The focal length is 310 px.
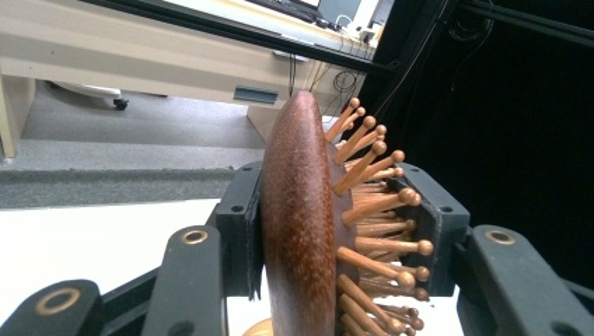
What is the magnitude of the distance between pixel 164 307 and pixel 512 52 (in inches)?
53.50

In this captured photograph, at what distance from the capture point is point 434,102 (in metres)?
1.325

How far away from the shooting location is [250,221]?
8.3 cm

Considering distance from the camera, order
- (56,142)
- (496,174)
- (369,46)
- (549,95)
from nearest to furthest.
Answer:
(549,95) → (496,174) → (56,142) → (369,46)

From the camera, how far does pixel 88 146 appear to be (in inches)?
51.74

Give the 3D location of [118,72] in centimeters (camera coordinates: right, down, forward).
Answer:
(-66.9, -35.8, 112.6)

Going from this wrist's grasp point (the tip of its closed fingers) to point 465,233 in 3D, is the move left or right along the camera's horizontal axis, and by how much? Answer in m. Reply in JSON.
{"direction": "right", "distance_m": 0.036}

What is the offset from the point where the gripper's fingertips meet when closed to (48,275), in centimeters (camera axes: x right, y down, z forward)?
(-21.1, 7.9, 12.9)

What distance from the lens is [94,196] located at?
1.109 m

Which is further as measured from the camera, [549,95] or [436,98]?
[436,98]

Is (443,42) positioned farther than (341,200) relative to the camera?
Yes

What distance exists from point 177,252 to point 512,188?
1308 millimetres

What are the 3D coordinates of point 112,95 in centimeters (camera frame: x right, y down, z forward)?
(-97.2, -38.0, 158.7)

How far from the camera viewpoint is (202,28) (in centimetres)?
84.3

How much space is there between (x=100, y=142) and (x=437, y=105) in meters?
1.511

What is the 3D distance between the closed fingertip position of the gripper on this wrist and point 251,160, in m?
1.565

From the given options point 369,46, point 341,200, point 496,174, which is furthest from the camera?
point 369,46

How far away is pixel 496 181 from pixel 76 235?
4.225 feet

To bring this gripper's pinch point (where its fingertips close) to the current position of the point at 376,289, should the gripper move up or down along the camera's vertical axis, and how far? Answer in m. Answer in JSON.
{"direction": "down", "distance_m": 0.028}

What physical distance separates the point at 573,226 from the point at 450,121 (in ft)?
1.829

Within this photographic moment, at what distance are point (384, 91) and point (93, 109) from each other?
144.0 centimetres

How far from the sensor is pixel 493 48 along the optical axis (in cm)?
112.8

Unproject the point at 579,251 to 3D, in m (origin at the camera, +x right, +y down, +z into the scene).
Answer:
(0.875, 0.259, 0.940)

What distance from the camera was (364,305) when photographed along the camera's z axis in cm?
8.3

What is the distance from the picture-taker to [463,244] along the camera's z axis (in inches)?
3.24

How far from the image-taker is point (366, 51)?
147.9cm

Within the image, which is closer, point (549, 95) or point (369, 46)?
point (549, 95)
